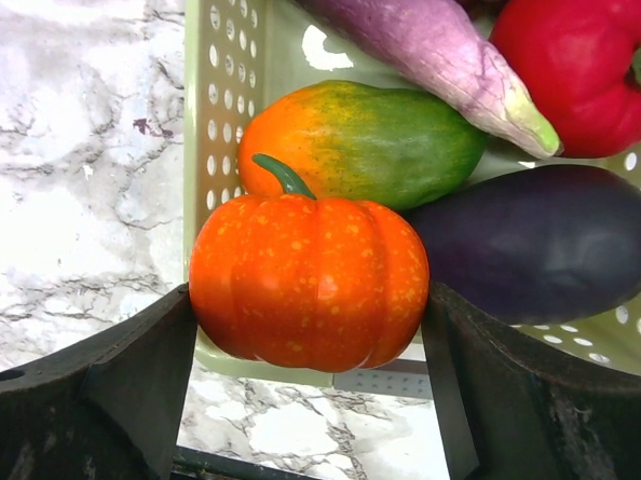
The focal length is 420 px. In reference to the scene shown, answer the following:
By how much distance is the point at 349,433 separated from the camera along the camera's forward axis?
275 millimetres

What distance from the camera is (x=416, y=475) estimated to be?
27.5 centimetres

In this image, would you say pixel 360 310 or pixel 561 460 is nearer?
pixel 561 460

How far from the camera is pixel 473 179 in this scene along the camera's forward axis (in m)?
0.23

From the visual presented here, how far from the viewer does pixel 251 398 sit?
10.99 inches

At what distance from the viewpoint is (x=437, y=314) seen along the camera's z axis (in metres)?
0.12

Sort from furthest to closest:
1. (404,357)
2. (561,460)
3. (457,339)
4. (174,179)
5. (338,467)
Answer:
(338,467), (174,179), (404,357), (457,339), (561,460)

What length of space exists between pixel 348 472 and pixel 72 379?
253 mm

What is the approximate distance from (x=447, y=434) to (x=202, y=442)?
22.6 centimetres

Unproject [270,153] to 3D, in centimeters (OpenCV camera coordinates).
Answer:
(-2.2, -3.8, 18.9)

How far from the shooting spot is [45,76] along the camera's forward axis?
258 mm

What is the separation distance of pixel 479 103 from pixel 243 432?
0.25 meters

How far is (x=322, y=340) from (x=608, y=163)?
0.20m

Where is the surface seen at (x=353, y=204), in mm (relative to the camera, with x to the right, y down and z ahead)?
(10, -11, 127)

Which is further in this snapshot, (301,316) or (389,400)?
(389,400)

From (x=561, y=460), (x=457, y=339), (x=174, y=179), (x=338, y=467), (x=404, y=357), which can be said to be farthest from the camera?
(x=338, y=467)

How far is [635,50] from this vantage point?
155mm

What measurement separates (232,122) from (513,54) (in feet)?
0.41

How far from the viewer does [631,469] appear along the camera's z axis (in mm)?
48

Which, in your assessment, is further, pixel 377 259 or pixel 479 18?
pixel 479 18

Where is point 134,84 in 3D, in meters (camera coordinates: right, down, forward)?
(-0.110, -0.092, 0.252)

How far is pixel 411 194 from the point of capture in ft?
0.64

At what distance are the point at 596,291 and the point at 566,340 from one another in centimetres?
5.2
